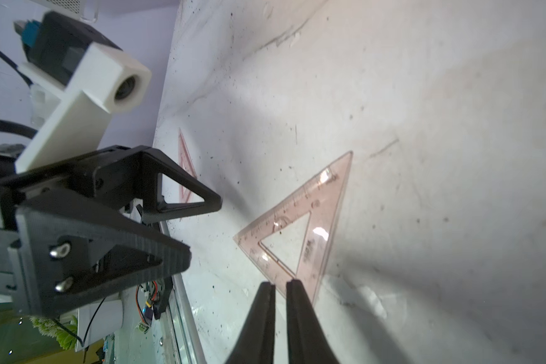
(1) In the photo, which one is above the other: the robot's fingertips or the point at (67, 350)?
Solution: the robot's fingertips
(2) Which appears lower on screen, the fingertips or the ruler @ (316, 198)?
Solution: the fingertips
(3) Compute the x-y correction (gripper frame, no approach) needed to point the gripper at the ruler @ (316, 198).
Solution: 0.020 m to the right, then 0.023 m up
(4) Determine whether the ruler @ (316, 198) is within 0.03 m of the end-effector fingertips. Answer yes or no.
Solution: no
